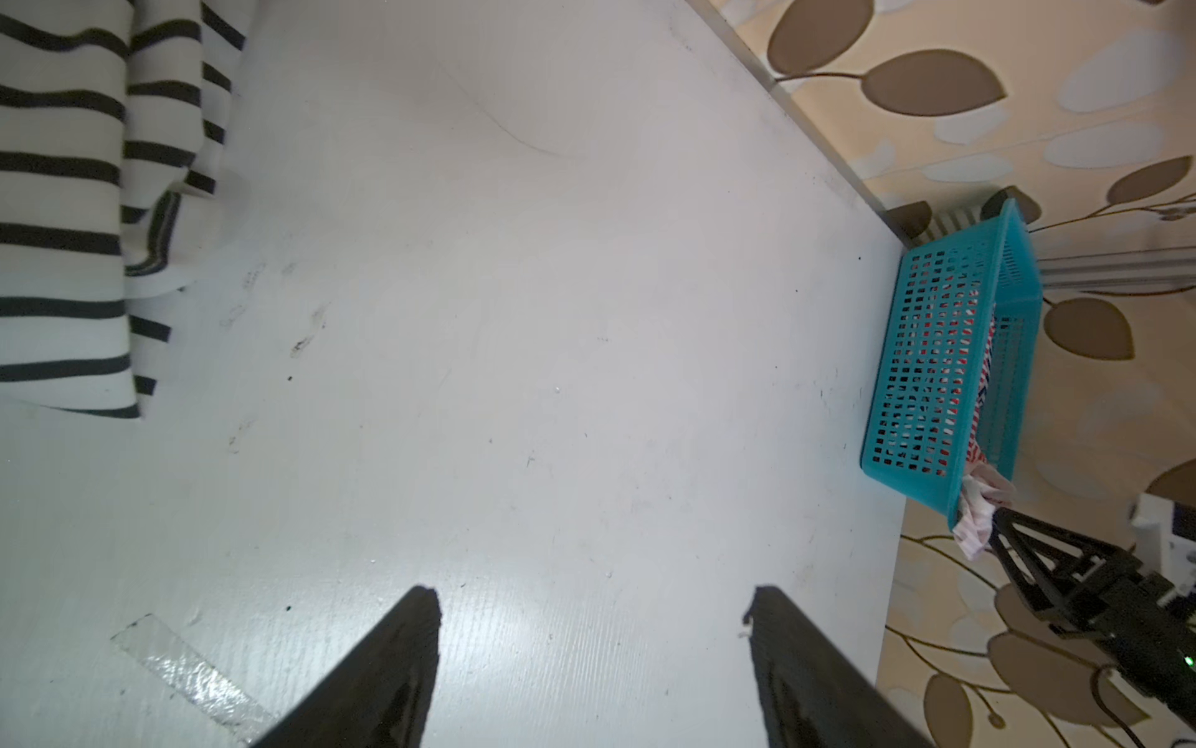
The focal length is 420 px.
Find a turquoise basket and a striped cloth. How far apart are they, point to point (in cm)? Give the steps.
Turquoise basket: pixel (969, 282), depth ~ 46.3 cm
Striped cloth: pixel (114, 71), depth ~ 12.4 cm
Offset across the image ~ 55.8 cm
Depth offset = 46.3 - 12.4 = 33.9 cm
Total distance = sqrt(offset across the image**2 + depth offset**2) = sqrt(55.8**2 + 33.9**2) = 65.3 cm
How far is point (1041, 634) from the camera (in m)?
0.554
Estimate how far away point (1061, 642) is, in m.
0.539
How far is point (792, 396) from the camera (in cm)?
41.9
